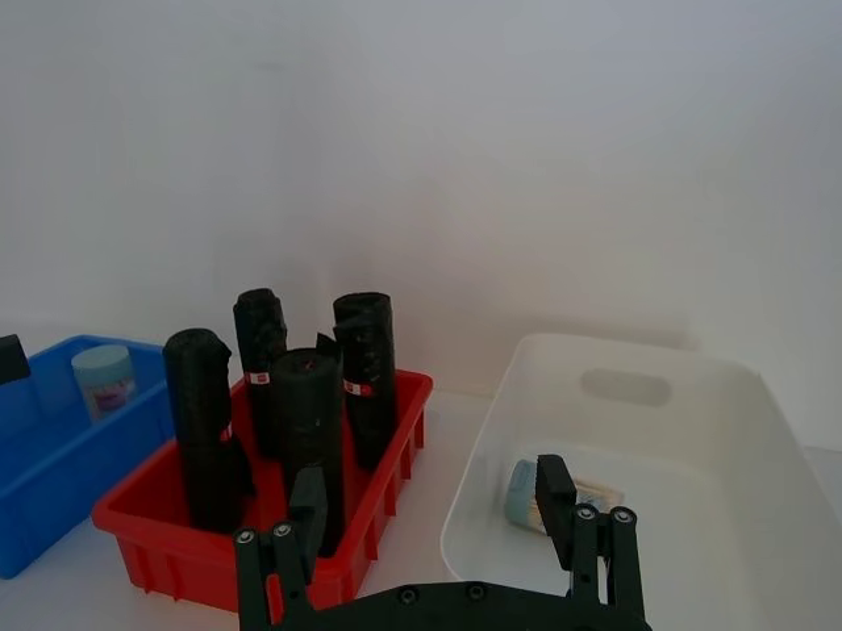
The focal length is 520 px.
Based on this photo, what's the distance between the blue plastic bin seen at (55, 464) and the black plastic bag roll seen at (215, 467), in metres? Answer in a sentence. The distance of the blue plastic bin seen at (55, 464) from the black plastic bag roll seen at (215, 467) is about 0.122 metres.
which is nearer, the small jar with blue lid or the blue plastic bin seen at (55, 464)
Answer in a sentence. Weighing the small jar with blue lid against the blue plastic bin seen at (55, 464) for camera distance, the nearer is the blue plastic bin.
